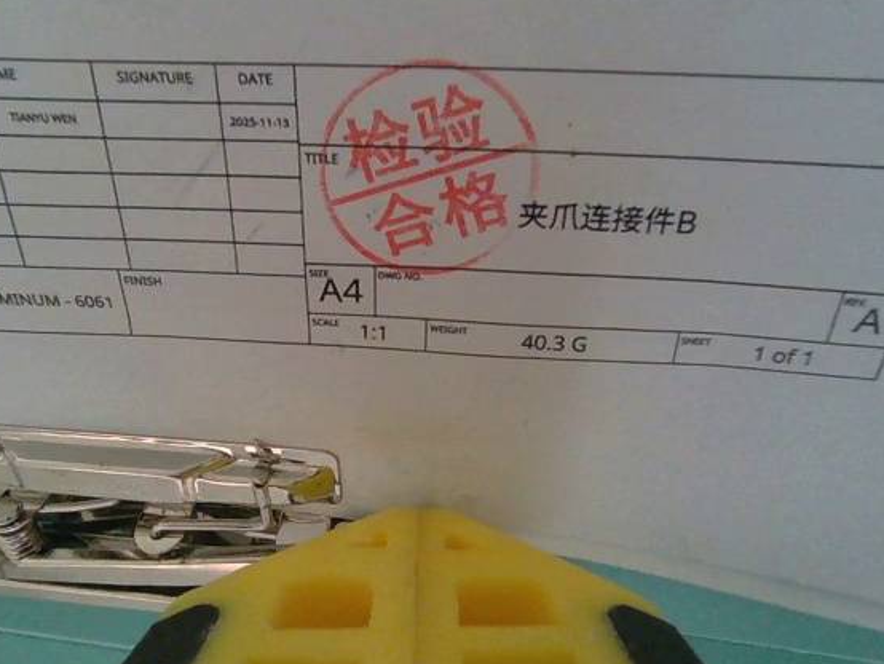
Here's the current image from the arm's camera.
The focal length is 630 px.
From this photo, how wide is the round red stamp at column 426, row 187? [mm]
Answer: 25 millimetres
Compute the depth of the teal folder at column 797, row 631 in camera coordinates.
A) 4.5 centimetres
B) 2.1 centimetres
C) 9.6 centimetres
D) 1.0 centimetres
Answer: C
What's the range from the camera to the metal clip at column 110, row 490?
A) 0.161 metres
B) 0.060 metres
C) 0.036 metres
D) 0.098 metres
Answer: D
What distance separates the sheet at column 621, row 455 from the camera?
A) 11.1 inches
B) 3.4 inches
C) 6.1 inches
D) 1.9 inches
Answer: B
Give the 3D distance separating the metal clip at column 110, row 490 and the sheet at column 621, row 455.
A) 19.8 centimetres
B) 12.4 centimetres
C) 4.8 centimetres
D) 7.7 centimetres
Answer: D
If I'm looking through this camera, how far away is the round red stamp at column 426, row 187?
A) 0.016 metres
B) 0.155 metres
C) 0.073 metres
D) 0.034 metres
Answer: C
